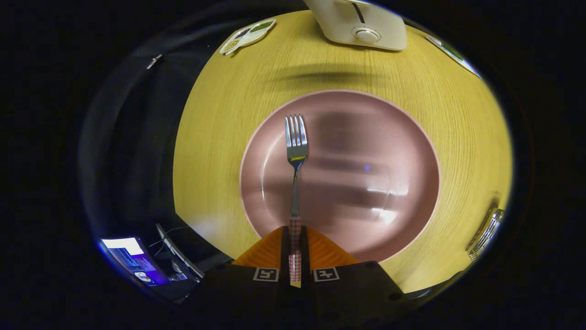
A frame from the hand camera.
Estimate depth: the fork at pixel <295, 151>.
16.7 cm
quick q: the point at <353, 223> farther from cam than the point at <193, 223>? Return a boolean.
false
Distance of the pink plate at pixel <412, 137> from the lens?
11.3 cm
